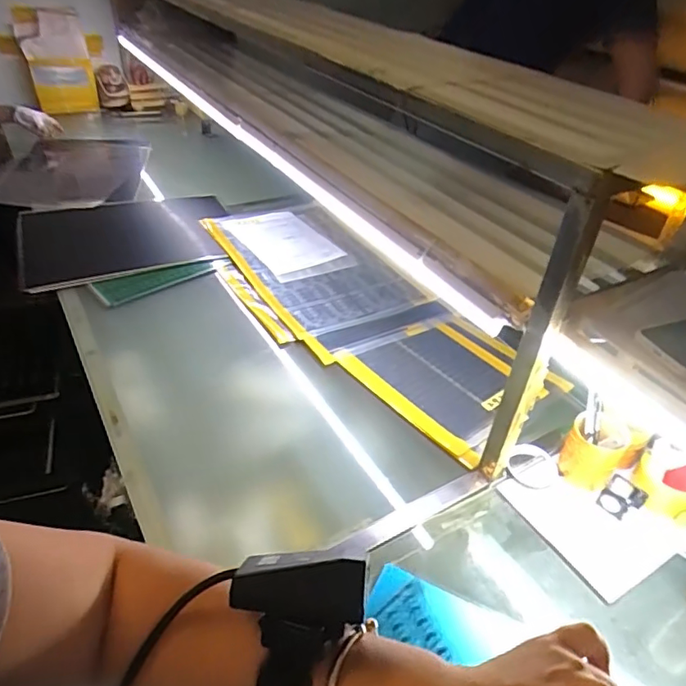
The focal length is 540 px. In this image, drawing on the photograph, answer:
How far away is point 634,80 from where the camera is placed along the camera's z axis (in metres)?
1.386

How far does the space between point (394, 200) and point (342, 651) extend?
0.874m

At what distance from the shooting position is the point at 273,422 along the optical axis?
101.3cm

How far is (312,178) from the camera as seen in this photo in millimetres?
1013

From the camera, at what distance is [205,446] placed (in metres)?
0.975

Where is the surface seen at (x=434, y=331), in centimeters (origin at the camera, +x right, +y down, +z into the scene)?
(19.5, -2.4, 115.1)

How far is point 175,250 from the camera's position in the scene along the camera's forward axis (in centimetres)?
144.0

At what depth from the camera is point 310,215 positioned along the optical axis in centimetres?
149.2

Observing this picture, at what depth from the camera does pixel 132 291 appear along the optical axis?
1206 millimetres

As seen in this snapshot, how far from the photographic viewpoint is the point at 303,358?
3.507 ft

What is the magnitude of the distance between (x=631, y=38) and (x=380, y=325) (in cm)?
102.9

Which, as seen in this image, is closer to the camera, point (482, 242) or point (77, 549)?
point (77, 549)

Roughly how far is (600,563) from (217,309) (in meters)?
0.848

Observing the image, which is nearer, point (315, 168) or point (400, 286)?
point (315, 168)

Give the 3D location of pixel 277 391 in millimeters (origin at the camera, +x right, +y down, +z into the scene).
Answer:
(-128, 95, 1051)

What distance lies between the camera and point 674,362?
60.2cm

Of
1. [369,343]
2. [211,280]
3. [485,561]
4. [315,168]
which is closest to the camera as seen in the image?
[485,561]

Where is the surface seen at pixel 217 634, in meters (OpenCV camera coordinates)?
(-0.068, 0.158, 0.292)

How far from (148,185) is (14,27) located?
1.983ft

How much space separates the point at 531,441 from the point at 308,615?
28.66 inches

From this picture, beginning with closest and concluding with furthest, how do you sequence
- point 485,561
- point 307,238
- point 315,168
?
point 485,561
point 315,168
point 307,238

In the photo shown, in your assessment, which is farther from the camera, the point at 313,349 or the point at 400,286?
the point at 400,286

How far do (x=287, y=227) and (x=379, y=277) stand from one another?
1.082 feet
